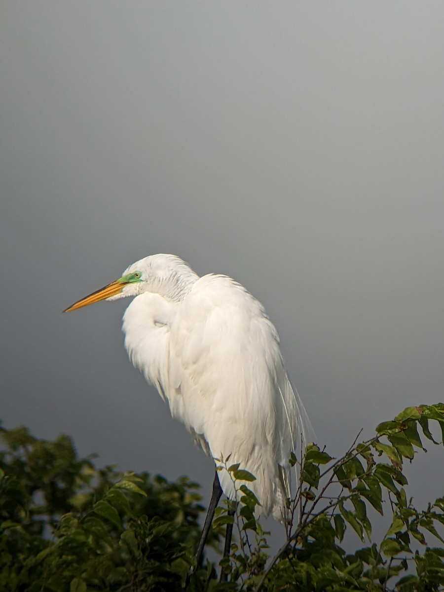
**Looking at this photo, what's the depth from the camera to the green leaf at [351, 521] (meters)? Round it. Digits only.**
1.4

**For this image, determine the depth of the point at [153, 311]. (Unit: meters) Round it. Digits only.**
2.0

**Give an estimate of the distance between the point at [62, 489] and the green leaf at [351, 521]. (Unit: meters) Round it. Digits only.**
0.5

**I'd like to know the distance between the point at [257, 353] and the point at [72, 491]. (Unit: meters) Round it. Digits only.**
0.5

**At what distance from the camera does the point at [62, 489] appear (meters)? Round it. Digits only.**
1.6

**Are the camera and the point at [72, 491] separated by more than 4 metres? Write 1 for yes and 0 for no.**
0

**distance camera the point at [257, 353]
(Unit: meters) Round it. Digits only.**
1.9

